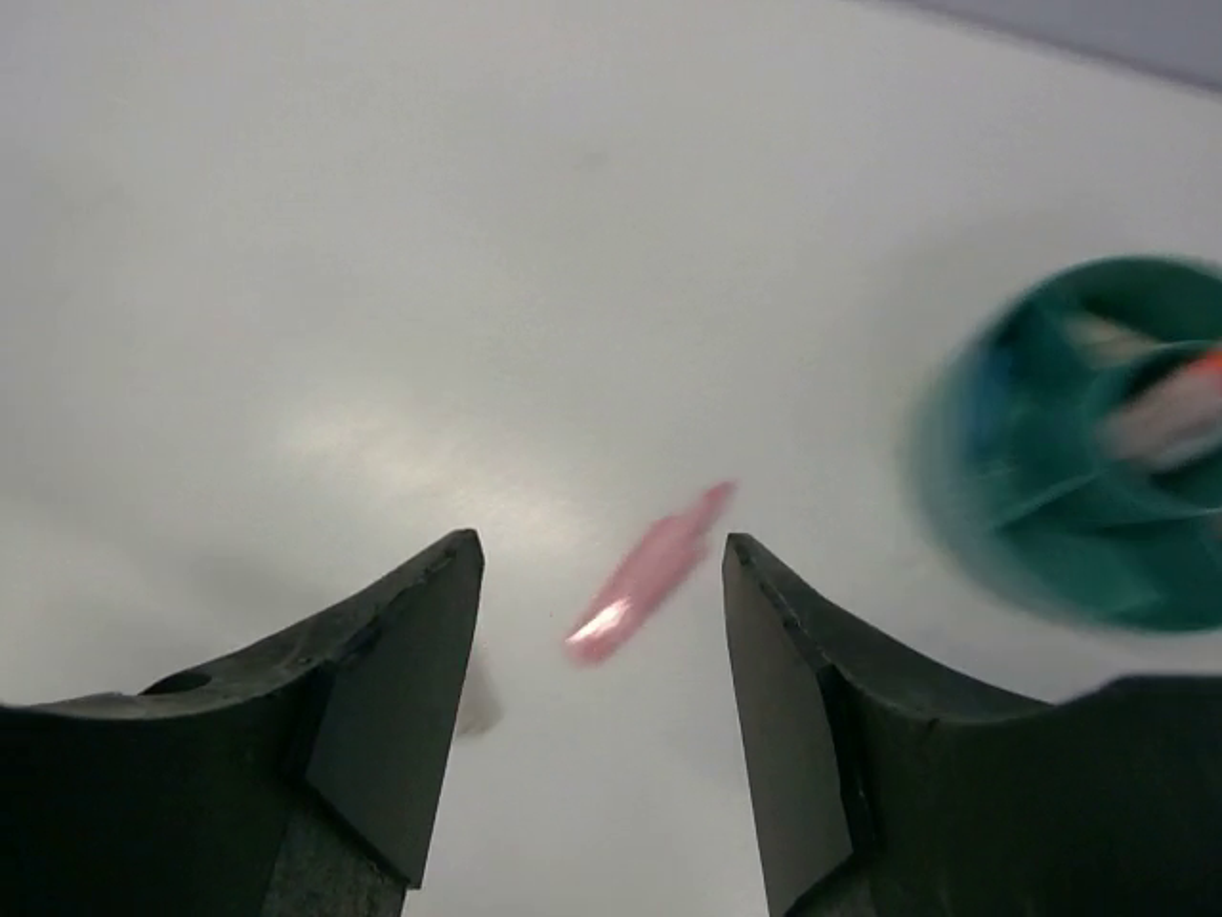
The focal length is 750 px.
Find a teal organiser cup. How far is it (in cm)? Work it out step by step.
Position in the image: (1062, 526)
Edge pixels: (1068, 270), (1068, 612)
Size in the image = 612 - 270 = 342 px
Actual size ≈ 13.8 cm
Depth = focal length · actual size / size in the image = 750 · 13.8 / 342 = 30.3 cm
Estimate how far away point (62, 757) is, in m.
0.04
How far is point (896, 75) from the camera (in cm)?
41.2
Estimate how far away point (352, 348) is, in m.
0.41
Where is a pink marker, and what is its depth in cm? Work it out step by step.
Position in the image: (673, 545)
Edge pixels: (575, 659), (729, 482)
Size in the image = √((729 - 575)² + (659 - 482)²) = 235 px
Actual size ≈ 11.9 cm
Depth = focal length · actual size / size in the image = 750 · 11.9 / 235 = 38.0 cm
